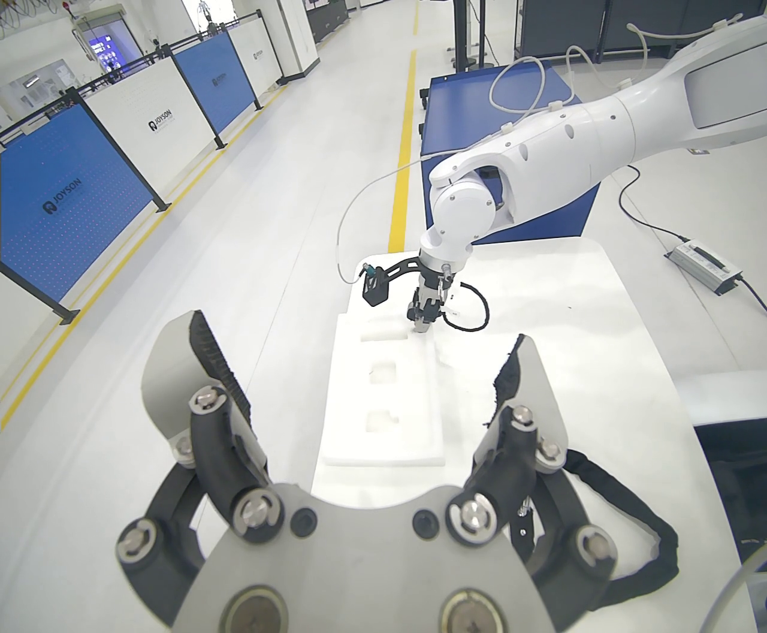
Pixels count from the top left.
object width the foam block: 19.8 cm
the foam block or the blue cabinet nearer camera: the foam block
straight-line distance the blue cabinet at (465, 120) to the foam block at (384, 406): 75.8 cm
